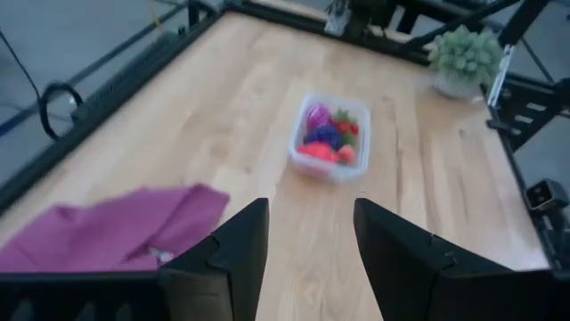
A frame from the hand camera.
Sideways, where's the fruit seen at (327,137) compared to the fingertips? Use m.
Roughly 0.05 m right.
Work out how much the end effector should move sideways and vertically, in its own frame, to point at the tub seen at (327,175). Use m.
Shift 0.05 m right and 0.11 m down.
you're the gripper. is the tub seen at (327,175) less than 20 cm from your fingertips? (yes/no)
no
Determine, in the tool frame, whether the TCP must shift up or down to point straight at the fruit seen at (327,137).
Move the gripper down.
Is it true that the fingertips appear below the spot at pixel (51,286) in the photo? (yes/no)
No.
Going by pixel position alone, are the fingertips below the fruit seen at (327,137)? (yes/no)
Yes.
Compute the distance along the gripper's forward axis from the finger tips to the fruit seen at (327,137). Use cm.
Still 35 cm.
